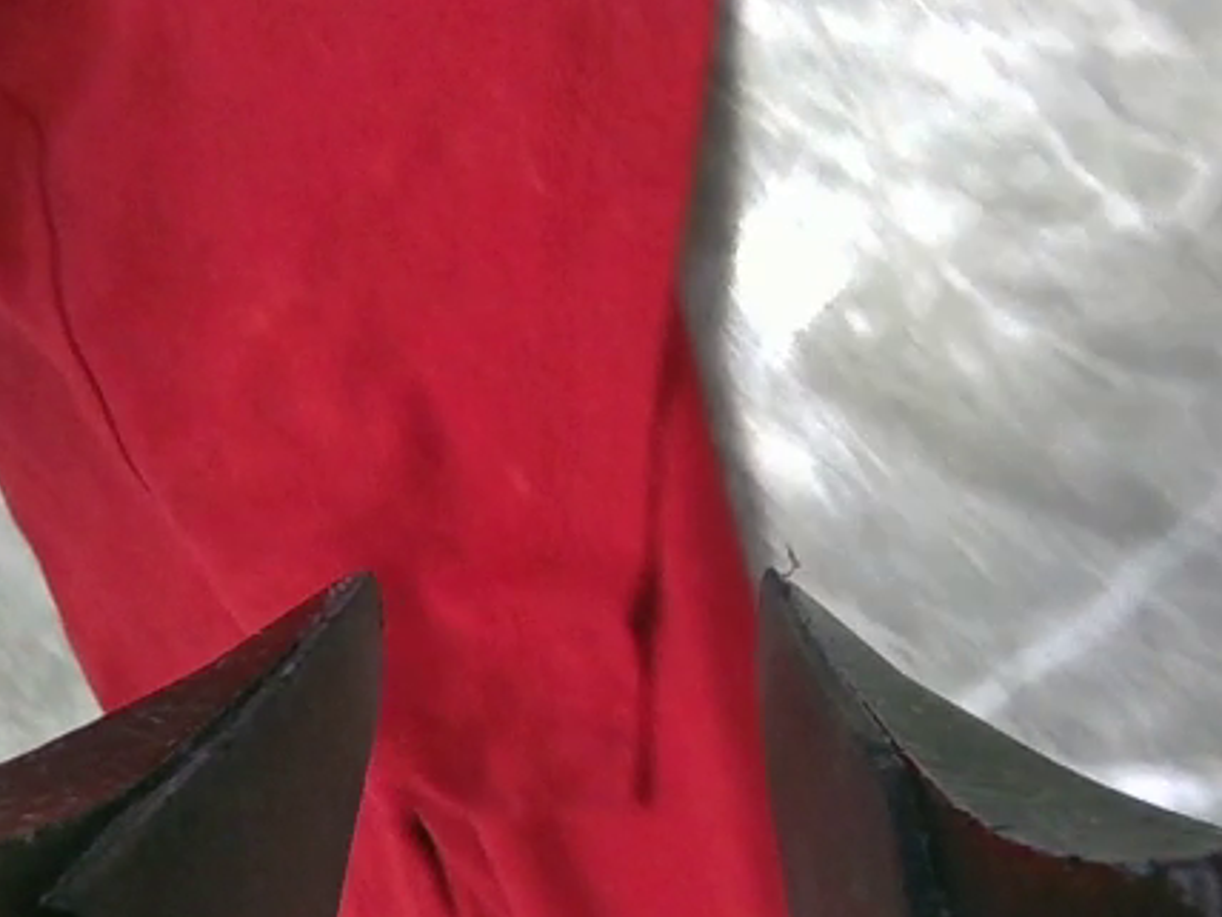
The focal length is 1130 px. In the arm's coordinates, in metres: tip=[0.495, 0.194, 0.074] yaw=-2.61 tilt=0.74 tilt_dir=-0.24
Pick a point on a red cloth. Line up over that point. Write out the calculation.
Red cloth: at (269, 109)
Going straight down, the gripper lands at: (753, 469)
Gap right in the image ≈ -0.099 m
Gap up in the image ≈ 0.056 m
Image right, in the arm's axes = (cos(yaw), sin(yaw)) = (cos(-2.61), sin(-2.61)) = (-0.862, -0.507)
Image up, in the arm's axes = (-sin(yaw), cos(yaw)) = (0.507, -0.862)
Move = gap right * image right + gap up * image up = -0.099 * (-0.862, -0.507) + 0.056 * (0.507, -0.862) = (0.114, 0.002) m
Target = tip + move = (0.495, 0.194) + (0.114, 0.002) = (0.609, 0.196) m
Distance to move = sqrt(0.114^2 + 0.002^2) = 0.114 m
Lined up to begin with (within 0.02 m)? 0.114 >= 0.02, so no
